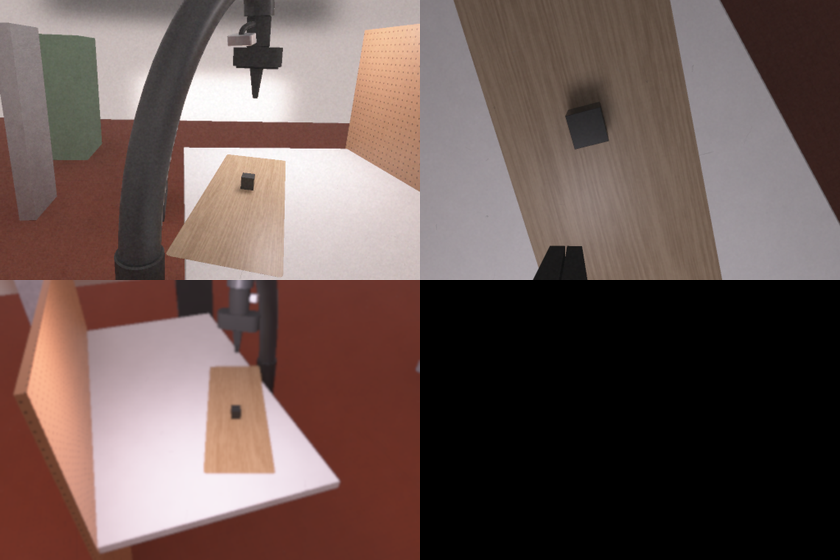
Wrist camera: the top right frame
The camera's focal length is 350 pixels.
Along the approach direction, how far must the gripper still advance to reach the cube? A rough figure will do.
0.22 m
